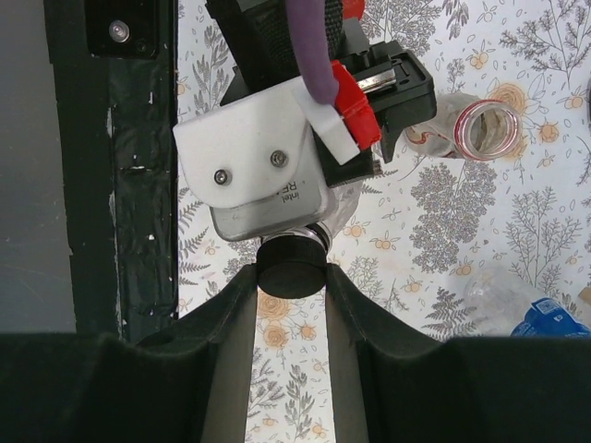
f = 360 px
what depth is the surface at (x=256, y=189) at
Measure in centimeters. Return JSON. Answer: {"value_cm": 11.6}
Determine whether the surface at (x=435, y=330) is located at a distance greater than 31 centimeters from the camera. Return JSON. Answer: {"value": true}
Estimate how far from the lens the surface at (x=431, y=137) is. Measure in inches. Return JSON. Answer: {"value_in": 13.0}
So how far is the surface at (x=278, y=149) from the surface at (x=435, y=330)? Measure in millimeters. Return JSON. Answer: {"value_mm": 381}
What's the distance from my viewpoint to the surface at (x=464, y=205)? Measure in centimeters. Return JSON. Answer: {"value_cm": 38.9}
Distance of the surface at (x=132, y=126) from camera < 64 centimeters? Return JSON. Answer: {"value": true}
